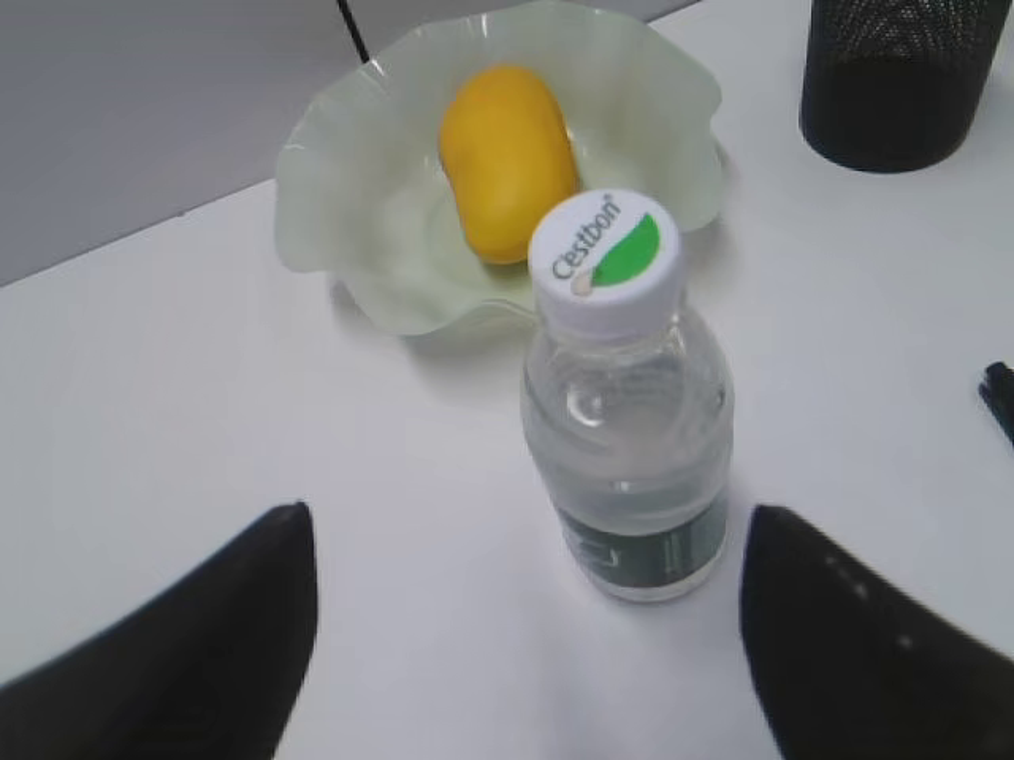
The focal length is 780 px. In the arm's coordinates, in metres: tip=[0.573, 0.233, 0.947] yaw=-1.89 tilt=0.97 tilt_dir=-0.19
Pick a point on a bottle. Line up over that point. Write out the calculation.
Bottle: pixel (628, 383)
Where the gripper would land: (615, 745)
Offset right in the picture: about 0.017 m
Offset up in the picture: about 0.059 m
Picture right, in the arm's axes = (cos(yaw), sin(yaw)) = (cos(-1.89), sin(-1.89)) = (-0.314, -0.949)
Picture up, in the arm's axes = (-sin(yaw), cos(yaw)) = (0.949, -0.314)
Move = offset right * picture right + offset up * picture up = 0.017 * (-0.314, -0.949) + 0.059 * (0.949, -0.314) = (0.051, -0.035) m
New position = tip + move = (0.573, 0.233) + (0.051, -0.035) = (0.624, 0.198) m
Distance to move = sqrt(0.051^2 + (-0.035)^2) = 0.062 m
Lined up before moving (within 0.02 m)? 0.062 >= 0.02, so no
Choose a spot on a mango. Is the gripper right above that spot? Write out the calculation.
Mango: pixel (504, 143)
Where the gripper would land: (615, 745)
Offset right in the picture: about -0.029 m
Offset up in the picture: about 0.242 m
Picture right, in the arm's axes = (cos(yaw), sin(yaw)) = (cos(-1.89), sin(-1.89)) = (-0.314, -0.949)
Picture up, in the arm's axes = (-sin(yaw), cos(yaw)) = (0.949, -0.314)
Move = offset right * picture right + offset up * picture up = -0.029 * (-0.314, -0.949) + 0.242 * (0.949, -0.314) = (0.239, -0.048) m
New position = tip + move = (0.573, 0.233) + (0.239, -0.048) = (0.812, 0.185) m
Distance to move = sqrt(0.239^2 + (-0.048)^2) = 0.244 m
Lined up (within 0.02 m)? 0.244 >= 0.02, so no
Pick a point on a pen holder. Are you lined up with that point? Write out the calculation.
Pen holder: pixel (895, 67)
Where the gripper would land: (615, 745)
Offset right in the picture: about 0.141 m
Offset up in the picture: about 0.252 m
Picture right, in the arm's axes = (cos(yaw), sin(yaw)) = (cos(-1.89), sin(-1.89)) = (-0.314, -0.949)
Picture up, in the arm's axes = (-sin(yaw), cos(yaw)) = (0.949, -0.314)
Move = offset right * picture right + offset up * picture up = 0.141 * (-0.314, -0.949) + 0.252 * (0.949, -0.314) = (0.195, -0.213) m
New position = tip + move = (0.573, 0.233) + (0.195, -0.213) = (0.768, 0.020) m
Distance to move = sqrt(0.195^2 + (-0.213)^2) = 0.289 m
Lined up (within 0.02 m)? 0.289 >= 0.02, so no
